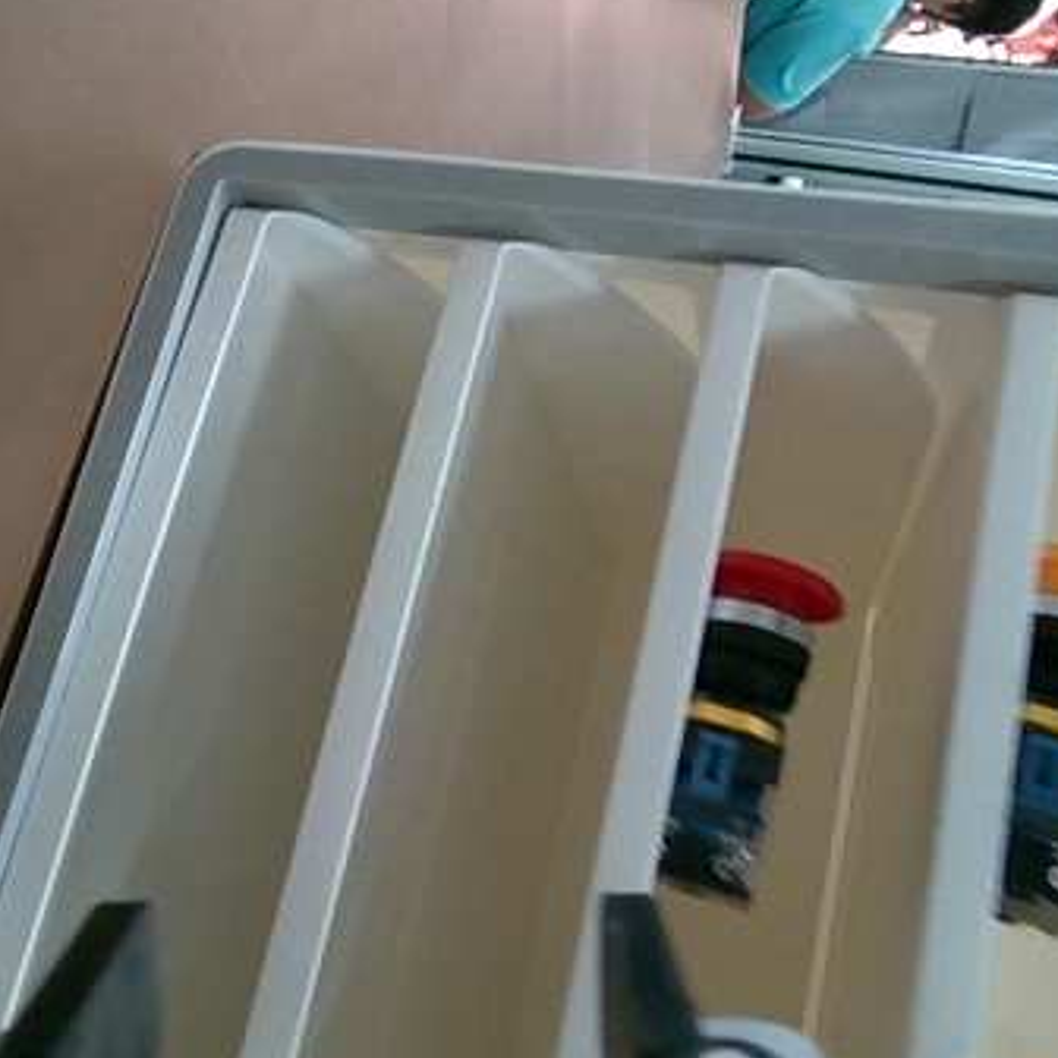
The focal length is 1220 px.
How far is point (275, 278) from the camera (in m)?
0.328
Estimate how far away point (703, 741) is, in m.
0.267
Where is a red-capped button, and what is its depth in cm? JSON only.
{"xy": [747, 735], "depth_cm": 26.7}
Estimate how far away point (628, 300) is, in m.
0.319
